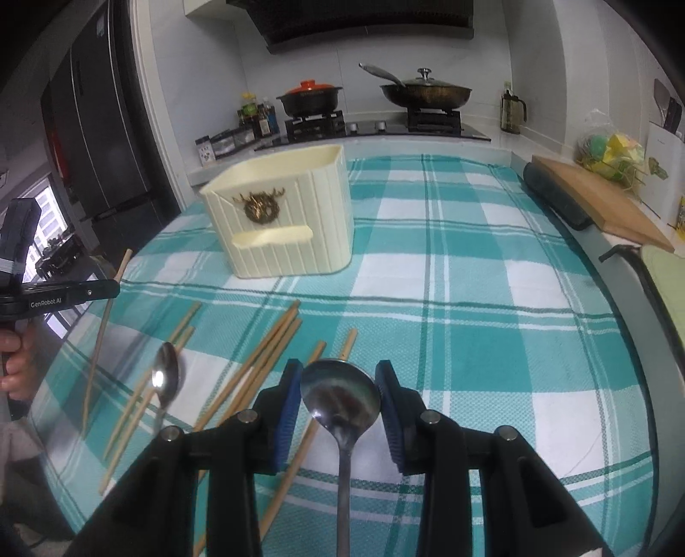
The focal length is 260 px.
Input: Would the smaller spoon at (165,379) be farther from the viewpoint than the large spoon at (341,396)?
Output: Yes
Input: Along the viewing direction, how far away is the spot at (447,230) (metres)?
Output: Roughly 0.340 m
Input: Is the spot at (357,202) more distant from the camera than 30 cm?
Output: Yes
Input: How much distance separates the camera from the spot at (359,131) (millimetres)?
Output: Roughly 702 mm
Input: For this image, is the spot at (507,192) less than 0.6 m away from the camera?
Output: Yes
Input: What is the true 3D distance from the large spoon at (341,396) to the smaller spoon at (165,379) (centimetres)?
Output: Roughly 20.2 cm
